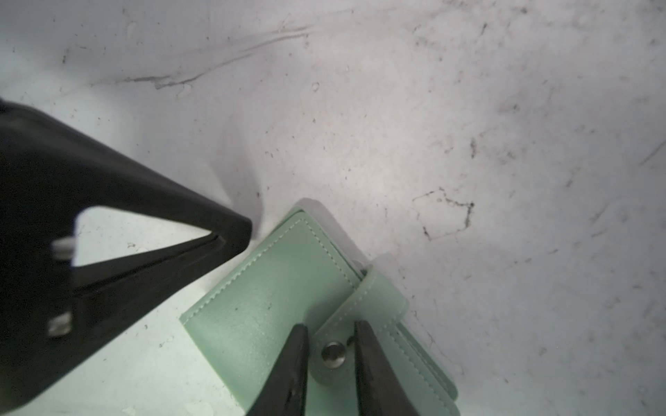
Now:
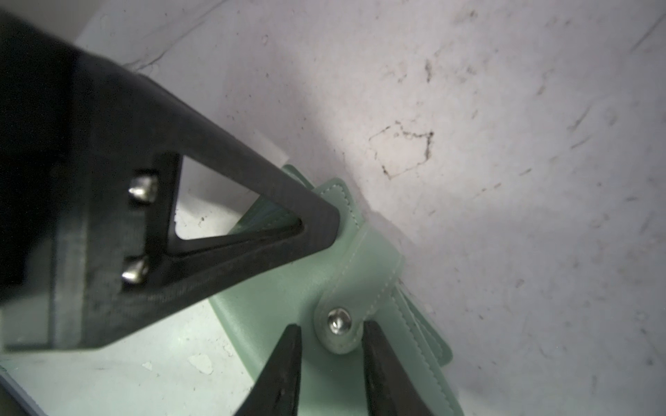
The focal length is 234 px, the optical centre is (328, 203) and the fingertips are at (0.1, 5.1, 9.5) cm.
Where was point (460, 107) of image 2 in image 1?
[499, 185]
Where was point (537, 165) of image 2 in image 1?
[563, 247]
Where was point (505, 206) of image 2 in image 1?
[533, 280]
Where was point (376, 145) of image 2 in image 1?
[419, 206]
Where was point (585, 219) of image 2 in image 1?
[600, 300]
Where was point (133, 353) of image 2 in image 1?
[111, 395]
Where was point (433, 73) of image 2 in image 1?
[478, 151]
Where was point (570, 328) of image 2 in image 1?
[583, 396]
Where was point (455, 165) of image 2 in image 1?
[492, 236]
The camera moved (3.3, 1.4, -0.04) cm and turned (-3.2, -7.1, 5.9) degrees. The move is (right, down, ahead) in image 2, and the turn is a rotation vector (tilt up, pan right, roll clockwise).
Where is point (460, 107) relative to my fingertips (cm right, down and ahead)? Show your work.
Match in image 1: (499, 185)
Lens distortion: small
Without the rotation = (499, 185) rotated by (3.2, 7.1, -5.9) degrees = (546, 148)
Disparity in x = 546 - 460 = 86 px
Pixels from centre = 546 - 328 = 218 px
Depth = (focal length · move right - pixels from centre · move ahead) / disparity = (234 · 3.3 - 218 · (-0.04)) / 86 = (772.2 - (-8.72)) / 86 = 780.92 / 86 = 9.1 cm
Right of the camera ≈ 5.1 cm
Down from the camera ≈ -3.5 cm
From the fingertips = (right, down, depth) - fingertips = (5.1, -3.5, 9.1) - (0.1, 5.1, 9.5) = (5.0, -8.6, -0.4) cm
Between the fingers? no
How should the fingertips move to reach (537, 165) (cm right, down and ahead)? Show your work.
Match in image 1: (563, 247)
Lens distortion: small
Without the rotation = (563, 247) rotated by (3.2, 7.1, -5.9) degrees = (631, 210)
Disparity in x = 631 - 537 = 94 px
Pixels from centre = 631 - 328 = 303 px
Depth = (focal length · move right - pixels from centre · move ahead) / disparity = (234 · 3.3 - 303 · (-0.04)) / 94 = (772.2 - (-12.12)) / 94 = 784.32 / 94 = 8.3 cm
Right of the camera = (x - centre x) · depth / focal length = (537 - 328) · 8.3 / 234 = 7.4 cm
Down from the camera = (y - centre y) · depth / focal length = (165 - 203) · 8.3 / 234 = -1.3 cm
From the fingertips = (right, down, depth) - fingertips = (7.4, -1.3, 8.3) - (0.1, 5.1, 9.5) = (7.3, -6.4, -1.2) cm
Between the fingers? no
